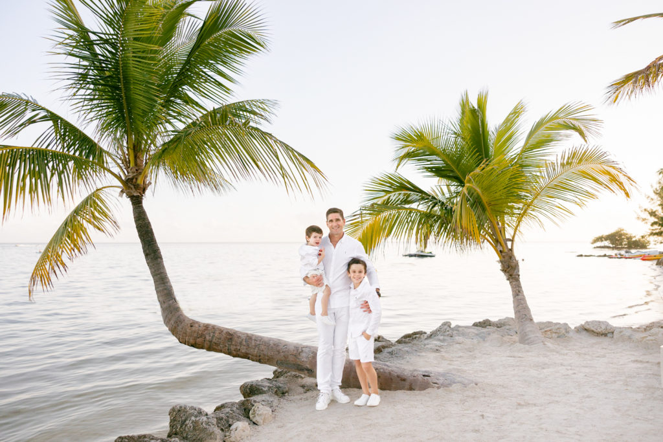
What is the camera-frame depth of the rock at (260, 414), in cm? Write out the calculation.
Edge pixels: (248, 414), (272, 414)
Actual size across the line of sight ~ 27.3 cm
Apparent size = 272 - 248 = 24 px
Focal length ~ 420 px
Distance from the camera = focal length * actual size / apparent size = 420 * 27.3 / 24 = 477.8 cm
